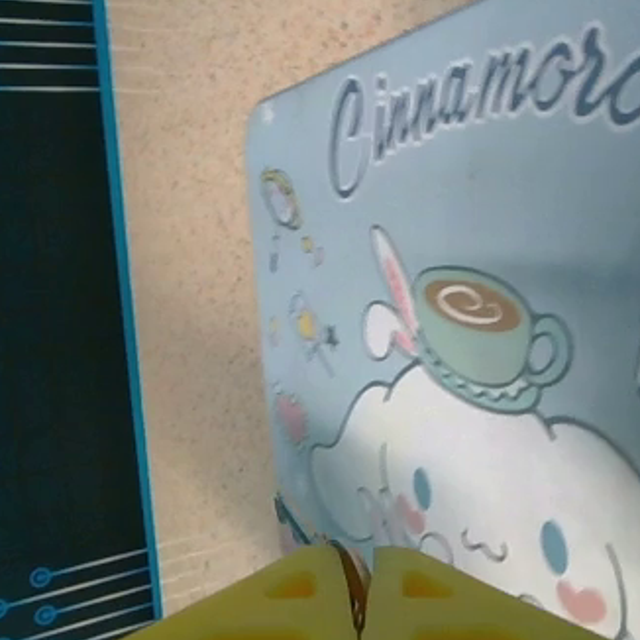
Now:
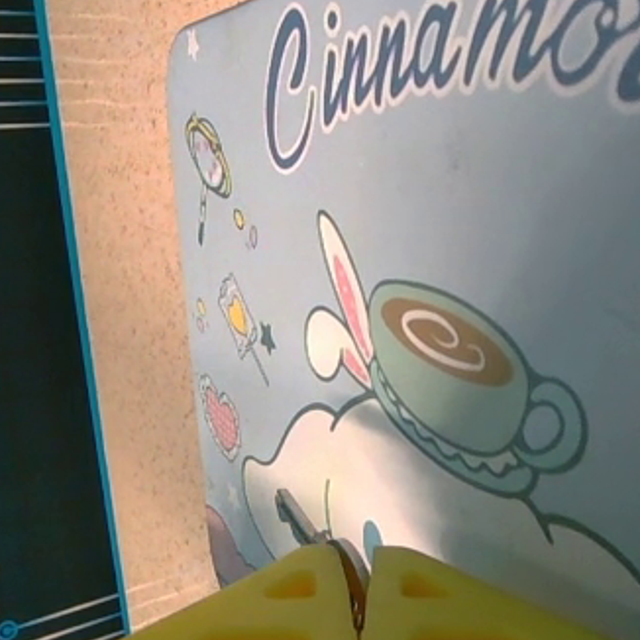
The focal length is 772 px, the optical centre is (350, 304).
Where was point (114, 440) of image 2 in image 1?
[153, 394]
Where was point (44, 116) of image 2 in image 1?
[94, 81]
